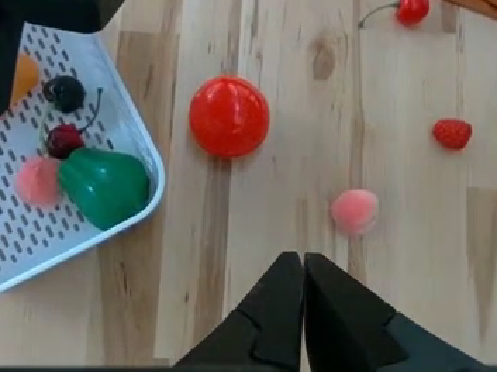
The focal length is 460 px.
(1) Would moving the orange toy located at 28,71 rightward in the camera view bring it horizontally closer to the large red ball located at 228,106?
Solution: yes
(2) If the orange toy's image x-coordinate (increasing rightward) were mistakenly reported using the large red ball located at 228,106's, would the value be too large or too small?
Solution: too large
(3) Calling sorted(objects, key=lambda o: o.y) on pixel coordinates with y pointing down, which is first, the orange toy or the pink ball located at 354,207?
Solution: the orange toy
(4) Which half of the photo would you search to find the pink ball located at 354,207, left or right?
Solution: right
